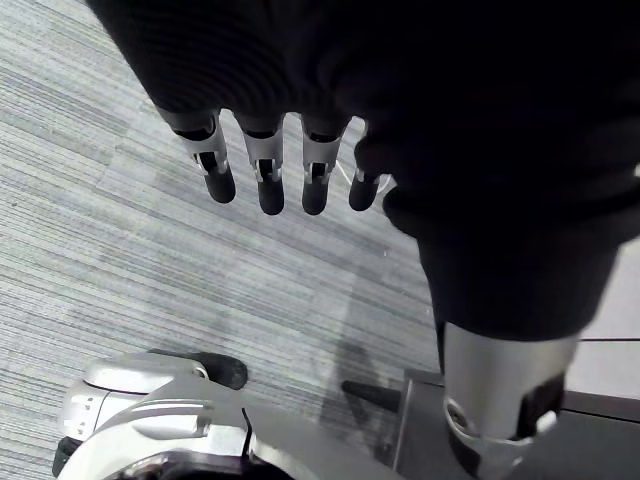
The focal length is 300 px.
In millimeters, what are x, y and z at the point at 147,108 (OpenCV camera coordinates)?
(-357, -276, 595)

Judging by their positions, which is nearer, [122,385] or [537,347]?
[537,347]

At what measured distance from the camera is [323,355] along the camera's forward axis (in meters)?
0.629

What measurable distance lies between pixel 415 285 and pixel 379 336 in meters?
0.155

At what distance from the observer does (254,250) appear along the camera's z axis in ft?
2.024

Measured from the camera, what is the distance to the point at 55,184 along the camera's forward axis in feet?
1.716

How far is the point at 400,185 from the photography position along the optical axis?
6.4 centimetres

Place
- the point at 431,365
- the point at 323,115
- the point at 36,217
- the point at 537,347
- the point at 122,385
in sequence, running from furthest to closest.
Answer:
1. the point at 431,365
2. the point at 36,217
3. the point at 122,385
4. the point at 323,115
5. the point at 537,347

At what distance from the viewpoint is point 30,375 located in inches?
18.41

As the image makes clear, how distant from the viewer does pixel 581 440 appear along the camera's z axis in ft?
0.813

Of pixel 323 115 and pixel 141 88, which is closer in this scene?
pixel 323 115

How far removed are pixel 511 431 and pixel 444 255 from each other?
0.156ft

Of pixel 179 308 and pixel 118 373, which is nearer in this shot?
pixel 118 373

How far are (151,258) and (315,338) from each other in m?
0.349

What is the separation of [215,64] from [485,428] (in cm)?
10.5

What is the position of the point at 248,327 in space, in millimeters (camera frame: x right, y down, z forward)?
(-157, 152, 588)

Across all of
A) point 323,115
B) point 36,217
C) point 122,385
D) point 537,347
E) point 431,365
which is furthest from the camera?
point 431,365

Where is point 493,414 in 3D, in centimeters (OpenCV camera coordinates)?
(3.9, 3.9, 7.2)

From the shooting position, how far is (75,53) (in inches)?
22.30

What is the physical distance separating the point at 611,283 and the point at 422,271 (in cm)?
39.5

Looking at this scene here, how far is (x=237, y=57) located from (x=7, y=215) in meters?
0.666

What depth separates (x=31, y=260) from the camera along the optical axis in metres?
0.494

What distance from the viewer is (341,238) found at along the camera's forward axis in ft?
2.256
